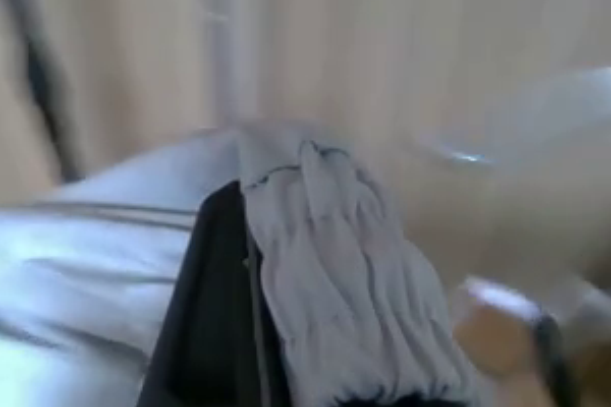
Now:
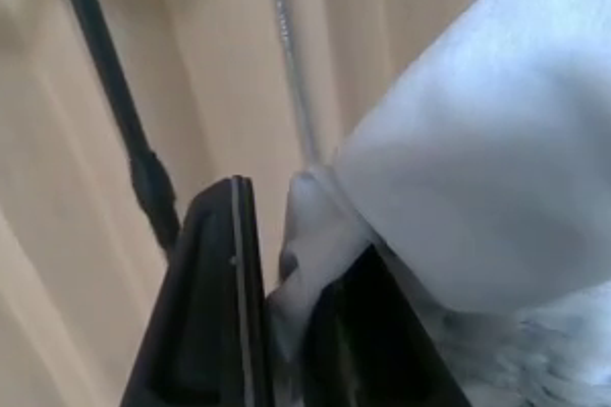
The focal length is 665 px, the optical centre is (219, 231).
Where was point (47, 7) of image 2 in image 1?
out of view
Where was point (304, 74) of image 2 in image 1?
out of view
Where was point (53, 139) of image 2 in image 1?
out of view
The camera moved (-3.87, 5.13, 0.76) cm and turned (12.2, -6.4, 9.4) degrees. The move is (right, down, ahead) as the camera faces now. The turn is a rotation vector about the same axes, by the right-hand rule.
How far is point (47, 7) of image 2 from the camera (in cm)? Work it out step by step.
Match in image 1: out of view, so can't triangulate
Depth: about 69.8 cm
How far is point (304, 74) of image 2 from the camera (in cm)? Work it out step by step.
Match in image 1: out of view, so can't triangulate
Depth: about 75.5 cm
